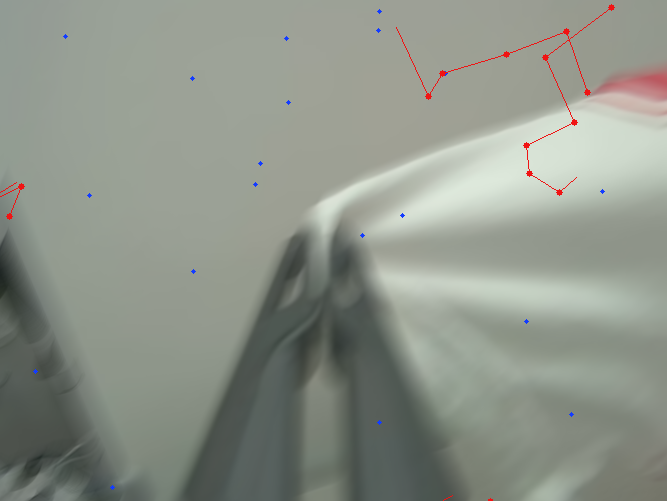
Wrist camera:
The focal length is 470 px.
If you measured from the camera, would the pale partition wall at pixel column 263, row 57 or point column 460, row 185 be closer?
Point column 460, row 185.

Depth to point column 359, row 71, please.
0.538 meters.

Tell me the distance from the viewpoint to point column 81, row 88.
0.462 meters.

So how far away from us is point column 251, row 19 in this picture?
0.481 meters.

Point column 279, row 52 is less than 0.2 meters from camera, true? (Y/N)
N.

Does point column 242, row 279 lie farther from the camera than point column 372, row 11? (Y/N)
Y.

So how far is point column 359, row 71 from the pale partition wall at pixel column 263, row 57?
0.115 meters.

